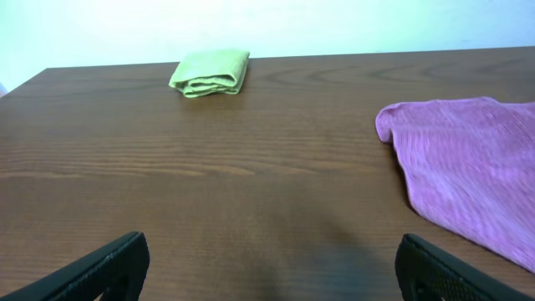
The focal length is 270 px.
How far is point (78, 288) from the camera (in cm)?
6.3
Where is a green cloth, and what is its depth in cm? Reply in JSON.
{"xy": [209, 73], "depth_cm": 45.2}
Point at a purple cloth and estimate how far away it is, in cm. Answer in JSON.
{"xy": [463, 139], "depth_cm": 35.1}
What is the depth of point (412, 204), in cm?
27.7
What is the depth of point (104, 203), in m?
0.308
